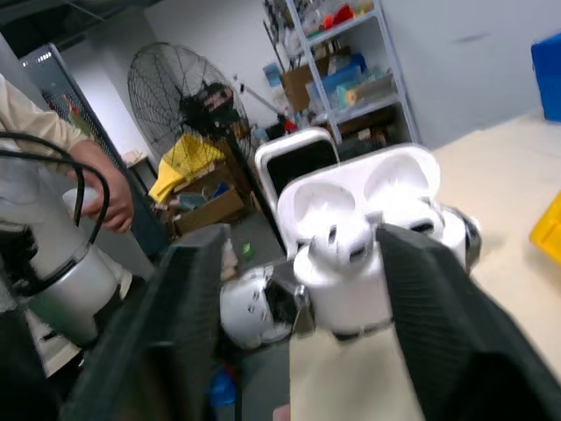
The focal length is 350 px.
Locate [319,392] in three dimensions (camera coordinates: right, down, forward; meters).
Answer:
(0.036, 0.157, 0.295)

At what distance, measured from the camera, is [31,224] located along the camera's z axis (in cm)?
25.3

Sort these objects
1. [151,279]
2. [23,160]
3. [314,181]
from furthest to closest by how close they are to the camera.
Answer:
[23,160], [314,181], [151,279]

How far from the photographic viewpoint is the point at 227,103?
1.29m

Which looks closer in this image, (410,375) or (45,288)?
(410,375)

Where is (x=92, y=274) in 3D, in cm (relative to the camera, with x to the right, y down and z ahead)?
(-15.1, 5.4, 28.2)

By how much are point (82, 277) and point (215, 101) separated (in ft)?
3.58

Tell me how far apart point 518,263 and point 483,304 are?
0.34 m

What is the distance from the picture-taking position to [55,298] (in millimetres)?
264

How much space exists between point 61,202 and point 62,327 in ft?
0.33

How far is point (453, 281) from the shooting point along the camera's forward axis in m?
0.07

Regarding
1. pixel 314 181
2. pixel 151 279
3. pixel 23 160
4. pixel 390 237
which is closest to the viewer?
pixel 151 279

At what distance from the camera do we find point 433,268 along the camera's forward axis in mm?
70

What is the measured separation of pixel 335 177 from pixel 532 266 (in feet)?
0.92

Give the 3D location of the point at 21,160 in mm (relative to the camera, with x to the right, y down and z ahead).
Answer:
(-191, -36, 256)

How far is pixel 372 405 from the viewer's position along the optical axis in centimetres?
26.5

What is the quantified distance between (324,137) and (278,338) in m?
0.18

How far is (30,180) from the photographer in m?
0.26

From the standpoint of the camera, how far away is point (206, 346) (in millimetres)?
72

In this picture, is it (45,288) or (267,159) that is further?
(45,288)

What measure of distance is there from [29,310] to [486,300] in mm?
309

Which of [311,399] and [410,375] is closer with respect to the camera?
[410,375]

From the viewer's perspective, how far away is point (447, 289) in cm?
6.6
